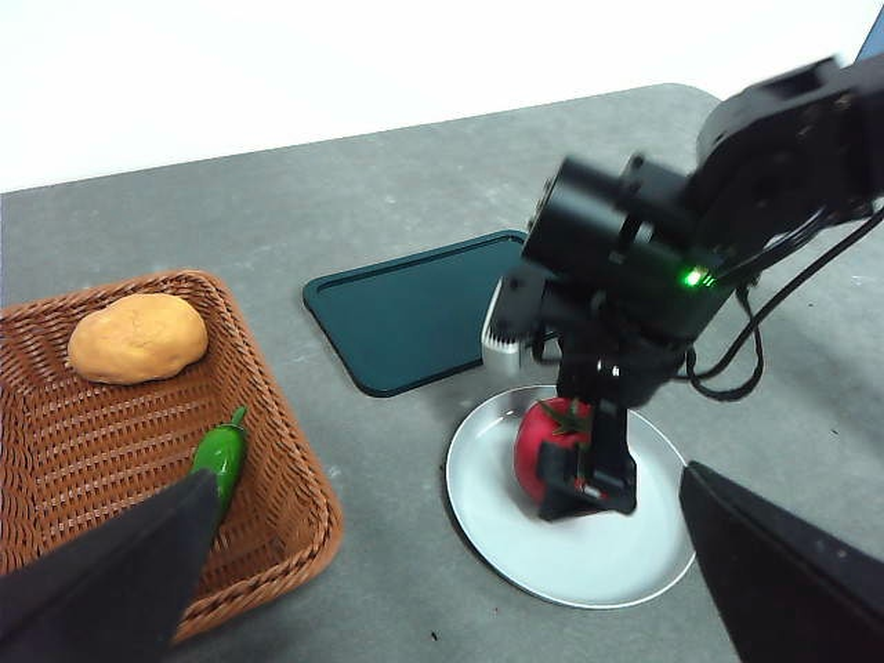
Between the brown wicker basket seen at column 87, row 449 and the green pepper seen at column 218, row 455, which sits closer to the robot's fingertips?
the green pepper
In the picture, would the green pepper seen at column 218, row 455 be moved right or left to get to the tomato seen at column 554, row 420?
right
